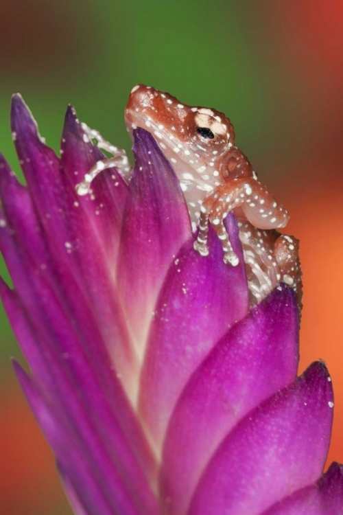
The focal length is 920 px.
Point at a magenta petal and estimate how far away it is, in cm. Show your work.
Position in the image: (69, 230)
Endpoints: (14, 98), (131, 395)
Apparent size = √((131 − 14)² + (395 − 98)²) = 319 px
Physical size ≈ 3.6 cm
Depth = focal length × physical size ÷ apparent size = 920 × 3.6 ÷ 319 = 10.4 cm
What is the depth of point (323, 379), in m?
0.10
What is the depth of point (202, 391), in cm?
10.3
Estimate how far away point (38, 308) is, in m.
0.10
